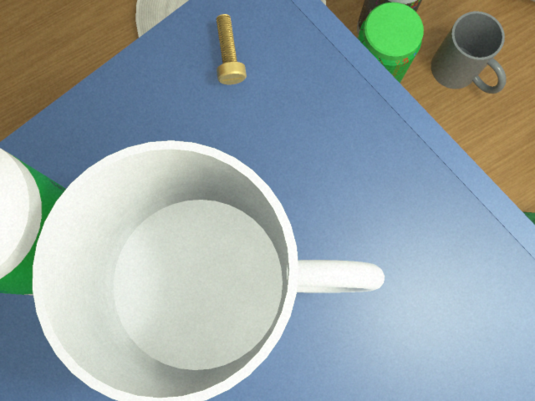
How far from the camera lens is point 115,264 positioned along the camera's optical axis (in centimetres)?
27.6

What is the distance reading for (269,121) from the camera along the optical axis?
11.66 inches

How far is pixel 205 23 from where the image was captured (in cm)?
30.7

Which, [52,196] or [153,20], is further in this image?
[153,20]

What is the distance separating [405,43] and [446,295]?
1.431ft

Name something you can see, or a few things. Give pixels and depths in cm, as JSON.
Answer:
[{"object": "mug", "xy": [474, 42], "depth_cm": 76.4}]

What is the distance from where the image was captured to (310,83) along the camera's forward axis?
300mm

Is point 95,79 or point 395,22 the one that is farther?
point 395,22

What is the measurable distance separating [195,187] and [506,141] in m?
0.63

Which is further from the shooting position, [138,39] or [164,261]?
[138,39]

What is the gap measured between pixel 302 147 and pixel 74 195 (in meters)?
0.13

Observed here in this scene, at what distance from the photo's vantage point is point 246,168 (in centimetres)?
19.4

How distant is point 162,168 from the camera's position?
0.721 feet

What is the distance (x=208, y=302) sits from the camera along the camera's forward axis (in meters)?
0.27

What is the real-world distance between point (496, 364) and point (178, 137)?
196 millimetres

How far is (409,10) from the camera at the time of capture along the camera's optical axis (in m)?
0.65

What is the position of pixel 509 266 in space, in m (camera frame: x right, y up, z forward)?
(0.122, -0.033, 0.281)

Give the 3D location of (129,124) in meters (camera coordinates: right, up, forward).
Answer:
(-0.073, 0.041, 0.296)
